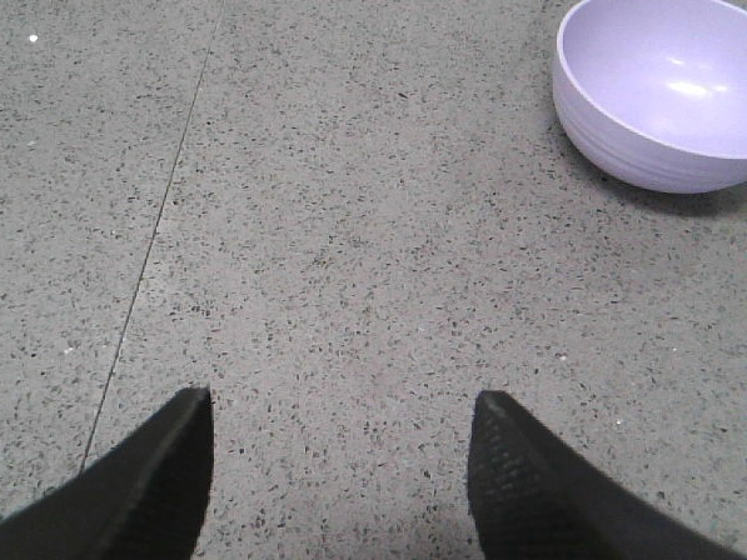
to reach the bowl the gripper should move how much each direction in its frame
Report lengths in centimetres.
18.5 cm right, 5.4 cm up and 28.7 cm forward in the hand's frame.
